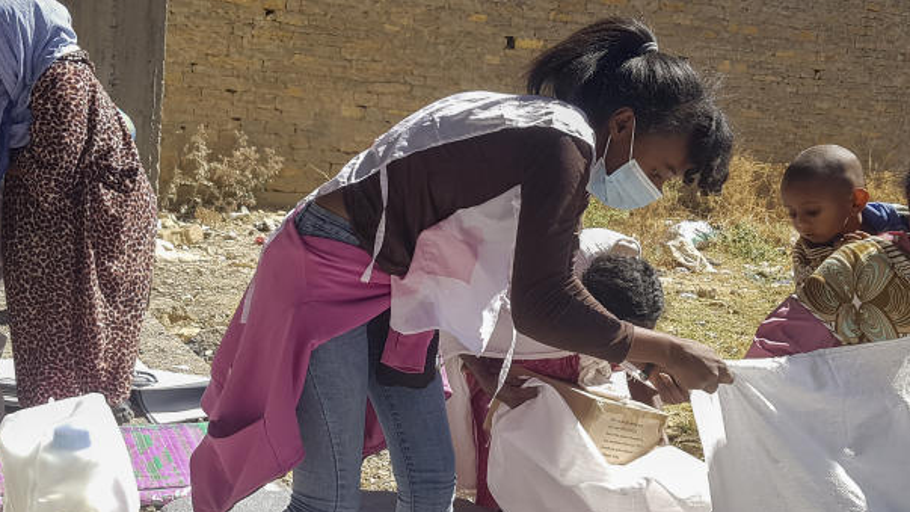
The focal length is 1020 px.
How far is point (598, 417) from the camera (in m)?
2.36
